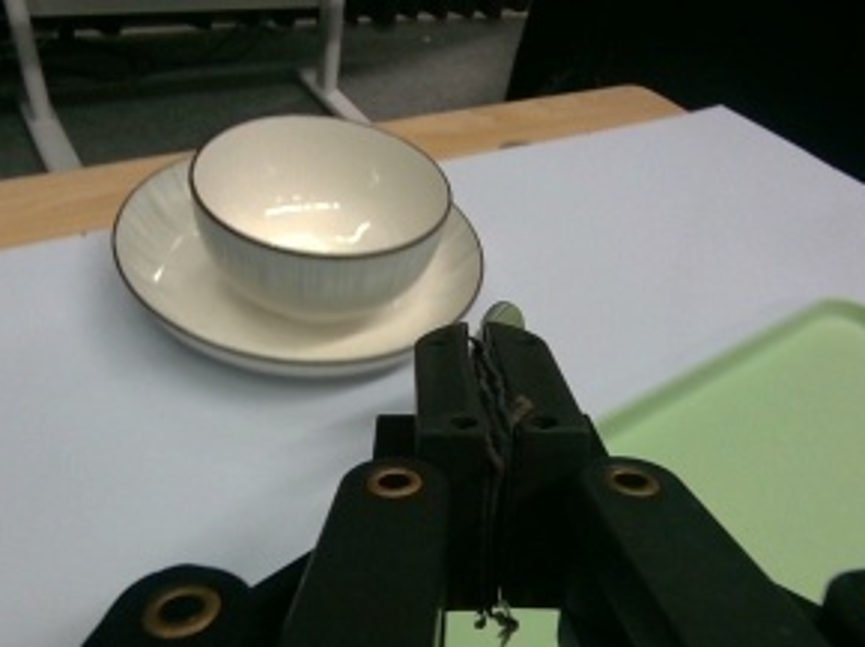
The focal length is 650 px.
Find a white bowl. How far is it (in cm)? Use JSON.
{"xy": [320, 198], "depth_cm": 33.3}
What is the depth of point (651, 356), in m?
0.353
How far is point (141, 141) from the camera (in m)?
1.534
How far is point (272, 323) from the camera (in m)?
0.310
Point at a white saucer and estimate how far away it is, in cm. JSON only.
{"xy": [374, 335], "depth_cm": 31.4}
